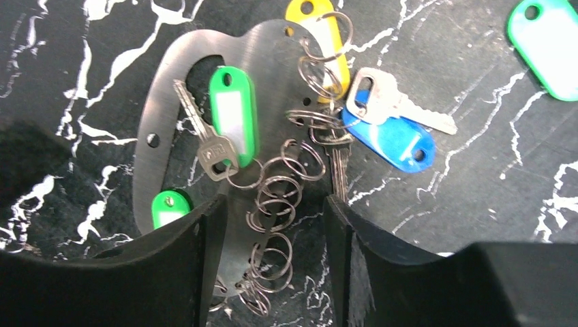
Query: How wide does the hand have to open to take the green tag located at (232, 88)? In centimetres, please. Round it. Write numbers in words.
Result: two centimetres
Query: How long is the green tag located at (232, 88) at its longest point? In centimetres, please. Round it. Write numbers in words.
Result: five centimetres
Query: I'd like the distance from the camera to the bare metal key located at (215, 151). In centimetres, please. Round it. Write numbers in words.
Result: fifteen centimetres
Query: How far does the camera sit from the green-tagged key located at (169, 207)? In centimetres, please. Round it. Write numbers in words.
Result: sixteen centimetres
Query: In this picture, how far from the camera is the green tag located at (232, 88)? In centimetres, please. Round it. Write numbers in words.
Result: fourteen centimetres
